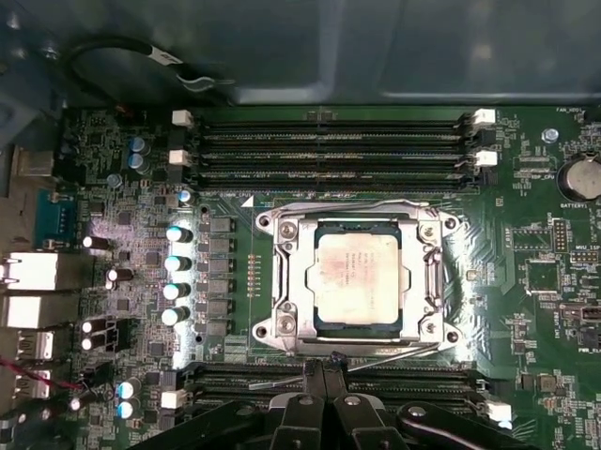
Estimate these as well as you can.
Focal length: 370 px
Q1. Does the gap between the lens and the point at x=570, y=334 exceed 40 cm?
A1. no

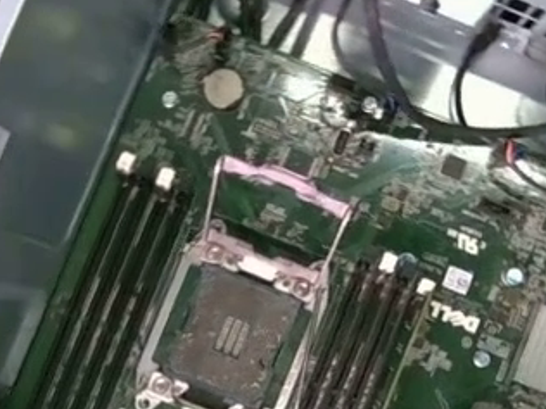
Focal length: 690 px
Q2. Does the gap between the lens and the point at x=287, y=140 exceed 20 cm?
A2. yes

